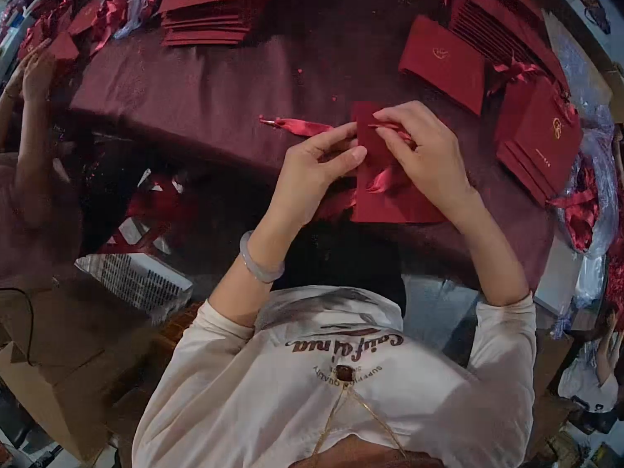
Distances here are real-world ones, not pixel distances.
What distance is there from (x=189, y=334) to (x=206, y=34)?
1.456ft

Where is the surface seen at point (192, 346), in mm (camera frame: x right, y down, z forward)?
(-143, 137, 263)

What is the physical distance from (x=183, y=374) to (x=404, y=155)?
31.7 cm

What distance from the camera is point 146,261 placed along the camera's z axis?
1.050m

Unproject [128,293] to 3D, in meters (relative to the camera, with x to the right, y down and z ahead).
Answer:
(-0.980, 0.320, 1.086)

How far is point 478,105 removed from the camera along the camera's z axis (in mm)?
293

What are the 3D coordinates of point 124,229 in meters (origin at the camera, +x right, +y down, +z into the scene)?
(-0.930, -0.026, 1.023)

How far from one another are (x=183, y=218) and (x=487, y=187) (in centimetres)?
110.8

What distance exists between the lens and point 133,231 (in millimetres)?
1086

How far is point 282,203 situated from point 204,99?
202 mm

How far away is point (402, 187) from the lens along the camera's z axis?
0.289 metres

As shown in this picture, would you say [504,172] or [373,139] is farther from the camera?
[504,172]

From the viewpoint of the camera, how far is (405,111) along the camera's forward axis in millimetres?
224

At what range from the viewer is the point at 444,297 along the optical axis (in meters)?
0.524

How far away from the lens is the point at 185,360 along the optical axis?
0.221 meters

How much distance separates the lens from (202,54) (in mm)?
289

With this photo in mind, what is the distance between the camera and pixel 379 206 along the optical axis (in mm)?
294

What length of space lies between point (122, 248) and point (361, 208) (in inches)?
42.79

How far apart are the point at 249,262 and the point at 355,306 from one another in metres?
0.244
